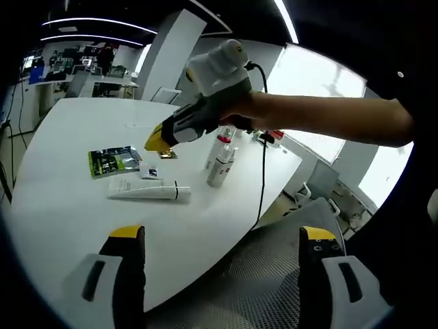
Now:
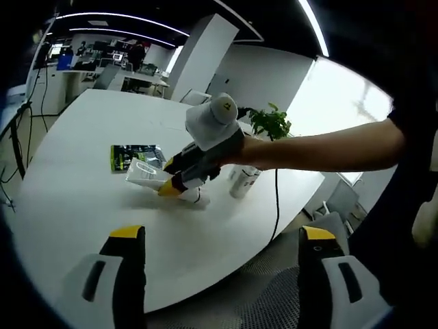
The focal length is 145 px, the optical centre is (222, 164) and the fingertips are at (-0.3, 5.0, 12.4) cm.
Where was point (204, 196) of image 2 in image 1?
[182, 190]
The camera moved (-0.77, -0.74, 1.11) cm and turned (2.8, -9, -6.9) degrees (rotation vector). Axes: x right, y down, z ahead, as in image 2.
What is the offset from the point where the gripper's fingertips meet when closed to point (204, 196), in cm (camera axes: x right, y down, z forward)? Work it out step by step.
Same point in image 1: (182, 190)
Lens distortion: small
Without the rotation = (182, 190) rotated by (-2.8, 9, 6.9) degrees = (202, 193)
Disparity in y = 193 - 196 = -3 px, too small to triangulate
Depth by eye ~ 32.0 cm
Right of the camera ~ -4.1 cm
Down from the camera ~ 7.2 cm
Offset = (right, down, depth) - fingertips = (-4.1, 7.2, 32.0) - (-0.3, 5.0, 12.4) = (-3.8, 2.2, 19.6) cm
Between the fingers? no
